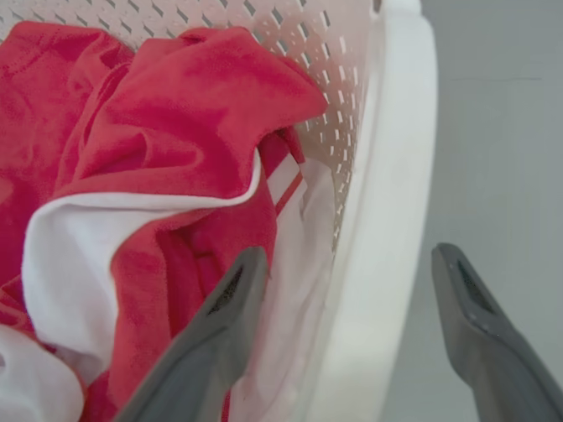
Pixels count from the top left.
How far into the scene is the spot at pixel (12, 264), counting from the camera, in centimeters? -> 20.7cm
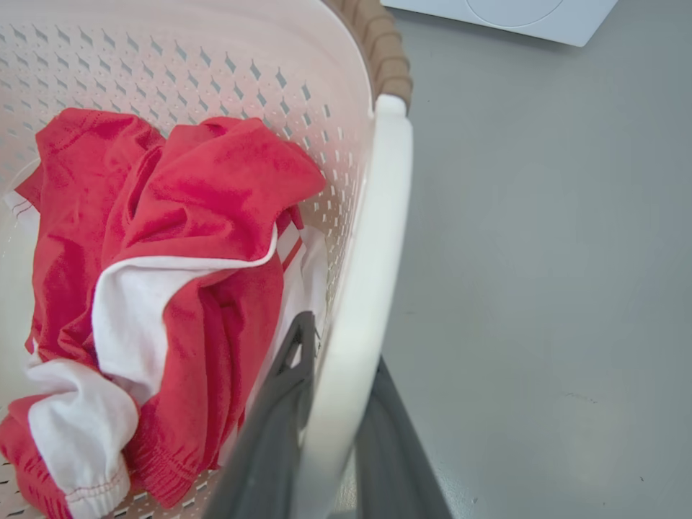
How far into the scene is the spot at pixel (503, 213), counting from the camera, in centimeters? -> 26.8cm
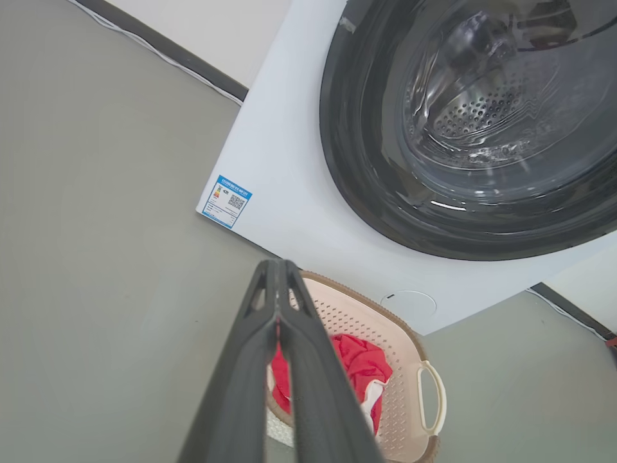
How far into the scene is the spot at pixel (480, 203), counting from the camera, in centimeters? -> 54.4cm
